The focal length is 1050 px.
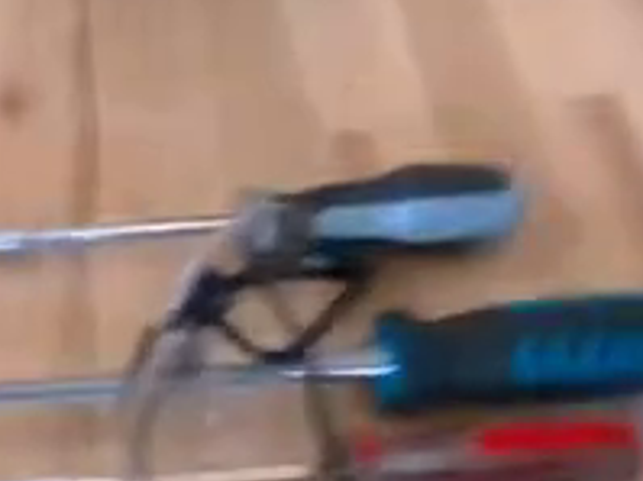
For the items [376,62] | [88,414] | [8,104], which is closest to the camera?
[88,414]

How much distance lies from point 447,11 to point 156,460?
254 millimetres

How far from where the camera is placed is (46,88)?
384mm

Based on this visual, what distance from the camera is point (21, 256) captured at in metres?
0.331

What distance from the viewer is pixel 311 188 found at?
1.249 ft

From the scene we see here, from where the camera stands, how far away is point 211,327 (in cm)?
32.7

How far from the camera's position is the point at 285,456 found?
30.5 centimetres

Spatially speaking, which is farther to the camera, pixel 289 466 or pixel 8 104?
pixel 8 104

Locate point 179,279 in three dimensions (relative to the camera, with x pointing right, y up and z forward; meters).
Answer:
(-0.047, -0.013, 0.339)

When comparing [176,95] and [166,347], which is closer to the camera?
[166,347]

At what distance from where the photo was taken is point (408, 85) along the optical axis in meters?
0.428

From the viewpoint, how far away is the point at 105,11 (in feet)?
1.368

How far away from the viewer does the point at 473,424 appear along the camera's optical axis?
315mm

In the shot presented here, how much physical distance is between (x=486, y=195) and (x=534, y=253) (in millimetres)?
34

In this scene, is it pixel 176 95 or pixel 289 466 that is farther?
pixel 176 95

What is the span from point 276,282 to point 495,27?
18.1 centimetres

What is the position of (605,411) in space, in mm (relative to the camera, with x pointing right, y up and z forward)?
(91, -56, 341)

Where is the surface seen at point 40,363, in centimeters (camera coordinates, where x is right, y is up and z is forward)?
(-8.5, -3.7, 30.8)

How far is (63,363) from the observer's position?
30.9cm

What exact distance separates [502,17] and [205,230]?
0.189m

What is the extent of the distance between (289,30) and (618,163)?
0.141 m

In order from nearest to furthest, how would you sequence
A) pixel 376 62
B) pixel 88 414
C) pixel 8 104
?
pixel 88 414, pixel 8 104, pixel 376 62

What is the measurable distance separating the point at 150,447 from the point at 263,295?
69 millimetres
